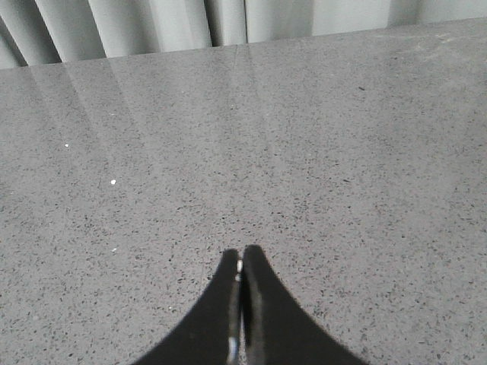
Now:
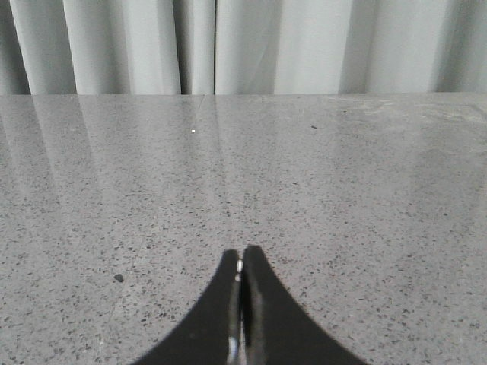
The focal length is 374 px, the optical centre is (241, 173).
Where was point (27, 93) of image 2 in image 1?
[58, 61]
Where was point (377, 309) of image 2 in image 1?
[437, 355]
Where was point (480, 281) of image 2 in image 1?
out of view
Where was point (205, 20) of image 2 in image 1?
out of view
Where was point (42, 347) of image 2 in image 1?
out of view
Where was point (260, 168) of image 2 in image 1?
[307, 159]
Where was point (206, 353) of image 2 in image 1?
on the gripper
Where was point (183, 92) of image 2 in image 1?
[214, 44]
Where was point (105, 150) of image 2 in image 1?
[148, 142]
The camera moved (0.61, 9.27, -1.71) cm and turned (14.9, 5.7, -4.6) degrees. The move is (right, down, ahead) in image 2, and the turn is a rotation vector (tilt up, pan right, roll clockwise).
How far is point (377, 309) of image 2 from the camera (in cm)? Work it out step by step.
In image 1: (437, 355)
Lens distortion: small
With the camera's turn undone = (437, 355) rotated by (-14.9, -5.7, 4.6) degrees = (402, 500)
Shift in y = 500 − 309 = 191 px
Pixels from centre = 500 − 173 = 327 px
Depth = (focal length × move down − pixels from centre × move ahead) / shift = (374 × 9.27 − 327 × (-1.71)) / 191 = (3466.98 − (-559.17)) / 191 = 4026.15 / 191 = 21.1 cm
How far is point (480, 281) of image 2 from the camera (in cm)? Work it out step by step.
In image 1: out of view, so can't triangulate
Depth by eye ≈ 23.2 cm
